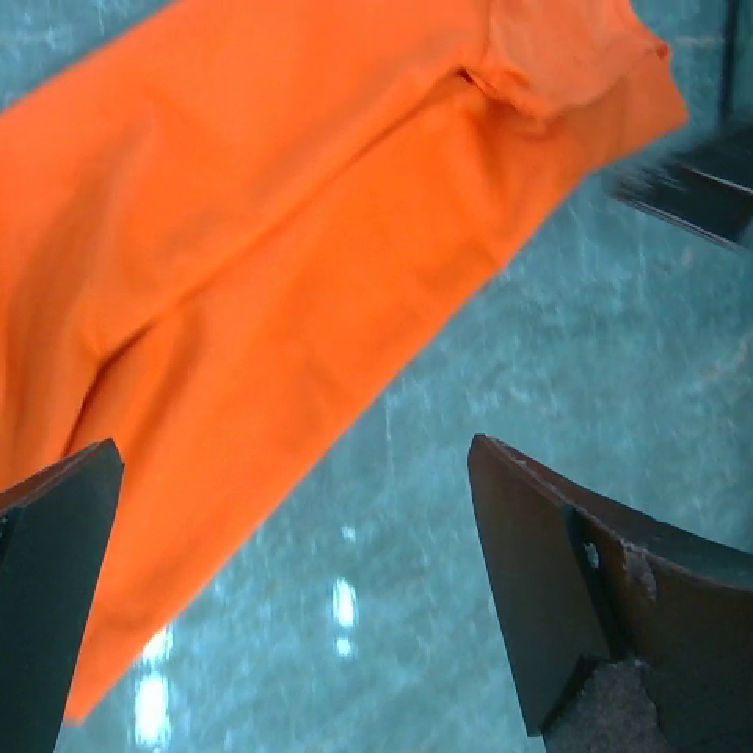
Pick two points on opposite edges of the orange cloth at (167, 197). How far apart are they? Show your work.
Physical span: about 20.9 cm
Opposite edges: (52, 81), (371, 401)
Apparent span = sqrt((371 - 52)^2 + (401 - 81)^2) = 452 px
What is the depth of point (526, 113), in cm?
34.9
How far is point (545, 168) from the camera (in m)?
0.385
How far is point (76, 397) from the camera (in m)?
0.246
